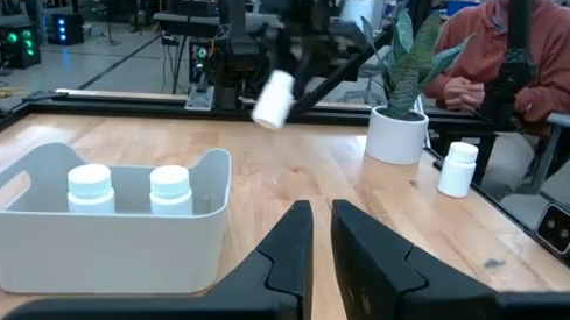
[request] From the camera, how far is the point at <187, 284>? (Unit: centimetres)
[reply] Depth: 31.7 centimetres.
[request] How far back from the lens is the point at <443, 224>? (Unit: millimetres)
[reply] It's about 465 millimetres away.
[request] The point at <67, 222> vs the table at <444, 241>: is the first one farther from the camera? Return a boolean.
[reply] False
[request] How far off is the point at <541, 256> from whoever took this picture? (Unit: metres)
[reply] The camera is 0.421 metres from the point at <541, 256>.
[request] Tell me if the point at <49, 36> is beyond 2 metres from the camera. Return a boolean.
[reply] True
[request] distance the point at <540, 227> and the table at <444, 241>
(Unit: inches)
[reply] About 4.7 inches.
